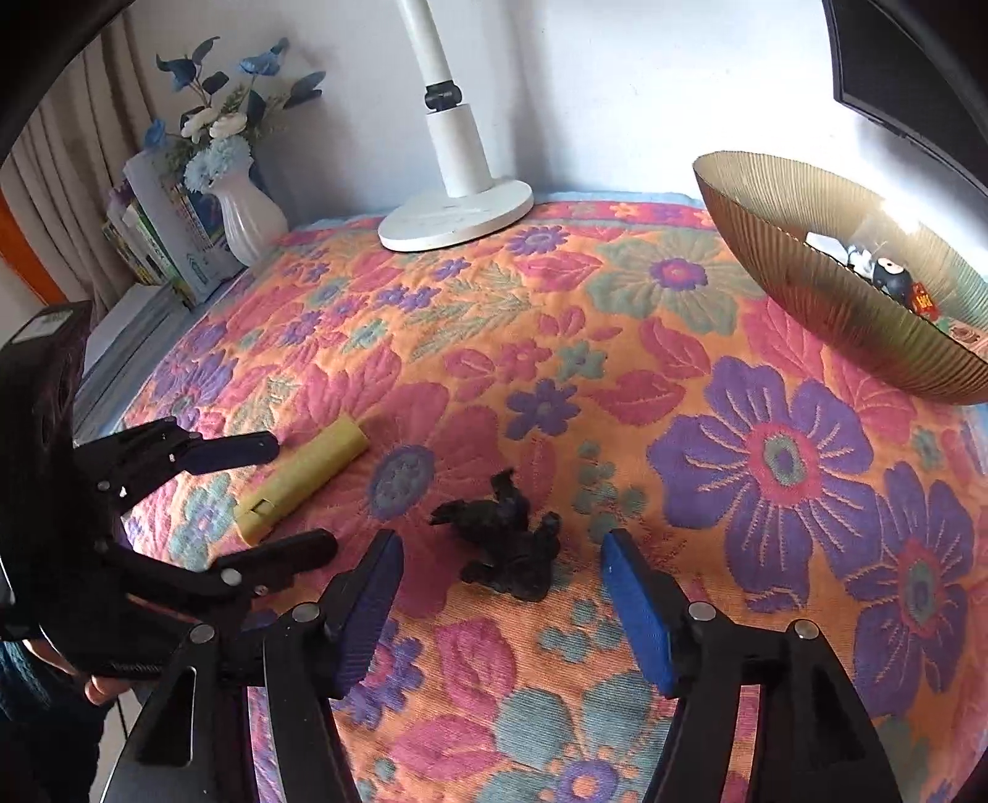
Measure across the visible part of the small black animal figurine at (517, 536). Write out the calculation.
True size: about 3.9 cm
Edges: (461, 569), (557, 514)
Size in the image = sqrt((557 - 461)^2 + (569 - 514)^2) = 111 px
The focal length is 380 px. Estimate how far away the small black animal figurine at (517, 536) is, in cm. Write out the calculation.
Distance = focal length * true size / size in the image = 380 * 3.9 / 111 = 13.4 cm
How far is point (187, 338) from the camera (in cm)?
32.7
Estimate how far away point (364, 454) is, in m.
0.171
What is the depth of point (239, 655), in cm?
5.6
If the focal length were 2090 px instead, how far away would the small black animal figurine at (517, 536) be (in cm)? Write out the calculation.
Distance = focal length * true size / size in the image = 2090 * 3.9 / 111 = 73.4 cm
